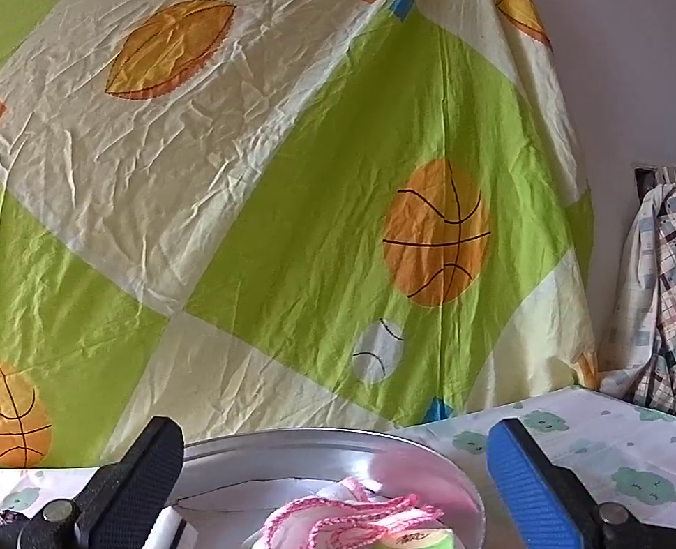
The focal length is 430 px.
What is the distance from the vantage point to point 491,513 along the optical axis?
0.898ft

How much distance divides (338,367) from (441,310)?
0.134 m

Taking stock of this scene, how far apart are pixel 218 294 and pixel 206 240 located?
2.30 inches

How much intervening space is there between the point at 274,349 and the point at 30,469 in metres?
0.352

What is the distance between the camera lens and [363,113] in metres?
0.456

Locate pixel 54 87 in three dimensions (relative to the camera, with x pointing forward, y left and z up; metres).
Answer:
(0.369, 0.313, 0.215)

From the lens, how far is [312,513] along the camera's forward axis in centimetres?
20.0

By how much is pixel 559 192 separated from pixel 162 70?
48.2cm

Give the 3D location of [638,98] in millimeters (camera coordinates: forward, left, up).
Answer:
(562, -518, 316)

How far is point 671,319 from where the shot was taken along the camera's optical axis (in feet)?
1.555

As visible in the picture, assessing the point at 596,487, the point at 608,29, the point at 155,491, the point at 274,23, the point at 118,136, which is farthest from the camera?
the point at 608,29

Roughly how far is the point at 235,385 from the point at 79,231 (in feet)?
0.774

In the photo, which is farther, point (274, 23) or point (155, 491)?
point (274, 23)

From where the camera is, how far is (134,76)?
0.391 m

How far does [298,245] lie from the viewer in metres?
0.454

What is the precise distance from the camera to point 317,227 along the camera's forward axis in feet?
1.508

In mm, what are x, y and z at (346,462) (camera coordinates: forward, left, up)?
(330, -7, -155)

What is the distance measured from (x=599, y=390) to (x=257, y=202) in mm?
491

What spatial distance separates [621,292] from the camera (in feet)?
1.706

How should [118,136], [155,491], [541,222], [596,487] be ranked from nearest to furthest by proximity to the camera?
[155,491] < [596,487] < [118,136] < [541,222]

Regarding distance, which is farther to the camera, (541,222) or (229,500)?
(541,222)

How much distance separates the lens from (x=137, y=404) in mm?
420

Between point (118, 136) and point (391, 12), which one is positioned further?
point (391, 12)
